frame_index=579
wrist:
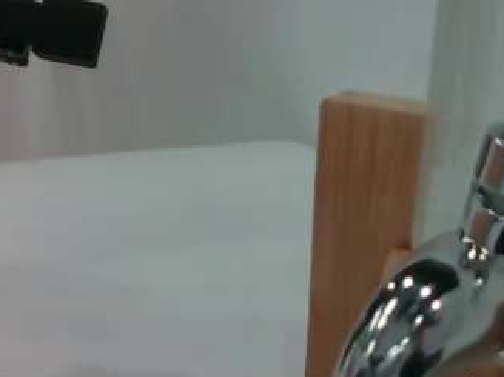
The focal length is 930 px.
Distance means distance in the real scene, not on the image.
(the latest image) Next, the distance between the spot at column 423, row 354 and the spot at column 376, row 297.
around 0.016 m

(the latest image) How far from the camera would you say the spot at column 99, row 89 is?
around 1.016 m

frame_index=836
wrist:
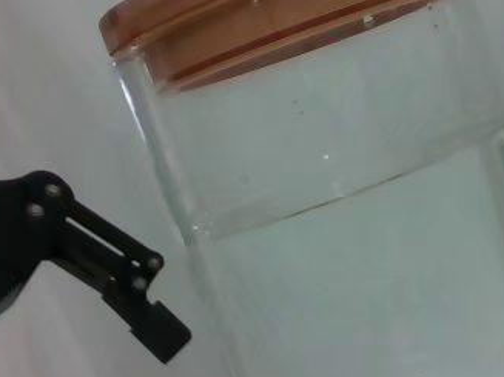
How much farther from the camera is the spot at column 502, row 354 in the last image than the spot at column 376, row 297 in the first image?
0.169 m

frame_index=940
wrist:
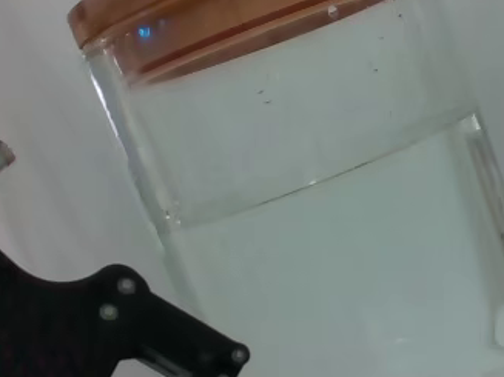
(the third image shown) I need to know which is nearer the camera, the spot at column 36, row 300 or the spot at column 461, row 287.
the spot at column 36, row 300

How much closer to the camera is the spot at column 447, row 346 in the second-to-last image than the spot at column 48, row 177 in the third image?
0.773 m

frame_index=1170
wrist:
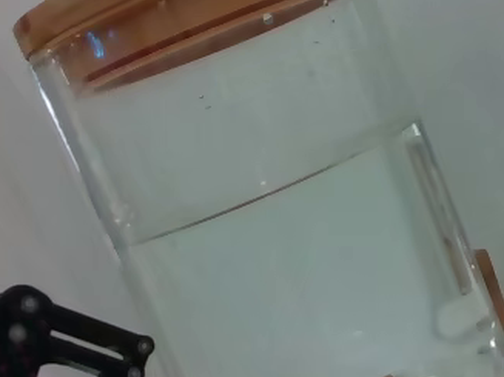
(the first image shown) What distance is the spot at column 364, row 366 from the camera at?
around 0.179 m

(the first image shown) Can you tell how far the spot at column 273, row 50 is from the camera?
around 0.772 m

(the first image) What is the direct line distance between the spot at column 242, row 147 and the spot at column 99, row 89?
around 0.293 m

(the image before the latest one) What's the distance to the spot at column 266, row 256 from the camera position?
around 0.370 m

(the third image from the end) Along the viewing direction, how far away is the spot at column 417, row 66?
around 0.354 m

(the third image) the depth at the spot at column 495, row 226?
around 0.372 m

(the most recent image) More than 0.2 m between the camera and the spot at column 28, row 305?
yep

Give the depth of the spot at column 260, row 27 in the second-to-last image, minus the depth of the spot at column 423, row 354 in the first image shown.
0.174 m

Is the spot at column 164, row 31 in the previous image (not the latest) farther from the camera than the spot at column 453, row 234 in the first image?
yep

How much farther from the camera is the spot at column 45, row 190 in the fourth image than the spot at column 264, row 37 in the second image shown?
0.712 m

